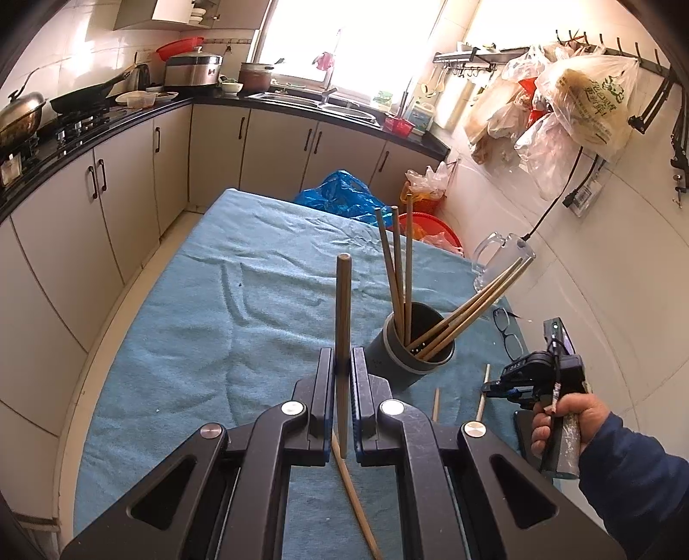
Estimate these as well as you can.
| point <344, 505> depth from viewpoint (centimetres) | 20.3 |
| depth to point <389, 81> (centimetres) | 143.0 |
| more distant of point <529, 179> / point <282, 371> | point <529, 179> |
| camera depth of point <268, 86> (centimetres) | 131.4 |
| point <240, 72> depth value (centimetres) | 115.5 |
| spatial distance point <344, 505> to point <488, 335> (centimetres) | 40.3 |
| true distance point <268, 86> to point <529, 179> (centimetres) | 159.7 |
